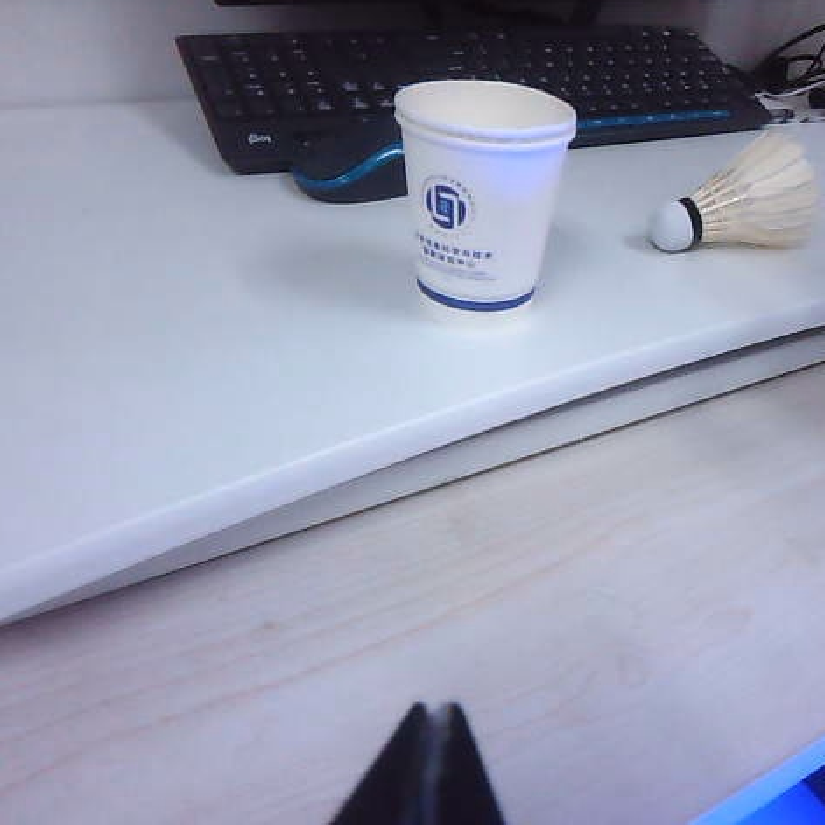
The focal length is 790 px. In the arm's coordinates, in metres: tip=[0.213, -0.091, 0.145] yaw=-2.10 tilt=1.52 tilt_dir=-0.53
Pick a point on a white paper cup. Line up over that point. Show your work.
White paper cup: pixel (486, 142)
Going straight down, the gripper lands: below the picture
Error right in the picture ≈ -0.006 m
Error up in the picture ≈ 0.236 m
Picture right, in the arm's axes = (cos(yaw), sin(yaw)) = (cos(-2.10), sin(-2.10)) = (-0.505, -0.863)
Picture up, in the arm's axes = (-sin(yaw), cos(yaw)) = (0.863, -0.505)
Move = error right * picture right + error up * picture up = -0.006 * (-0.505, -0.863) + 0.236 * (0.863, -0.505) = (0.207, -0.114) m
New position = tip + move = (0.213, -0.091) + (0.207, -0.114) = (0.420, -0.205) m
Length of the move = sqrt(0.207^2 + (-0.114)^2) = 0.236 m
Lined up before the move (within 0.02 m)? 0.236 >= 0.02, so no
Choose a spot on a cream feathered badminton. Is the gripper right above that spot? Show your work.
Cream feathered badminton: pixel (761, 202)
Going straight down, the gripper lands: below the picture
Error right in the picture ≈ 0.139 m
Error up in the picture ≈ 0.366 m
Picture right, in the arm's axes = (cos(yaw), sin(yaw)) = (cos(-2.10), sin(-2.10)) = (-0.505, -0.863)
Picture up, in the arm's axes = (-sin(yaw), cos(yaw)) = (0.863, -0.505)
Move = error right * picture right + error up * picture up = 0.139 * (-0.505, -0.863) + 0.366 * (0.863, -0.505) = (0.246, -0.305) m
New position = tip + move = (0.213, -0.091) + (0.246, -0.305) = (0.459, -0.396) m
Length of the move = sqrt(0.246^2 + (-0.305)^2) = 0.392 m
Lined up (within 0.02 m)? 0.392 >= 0.02, so no
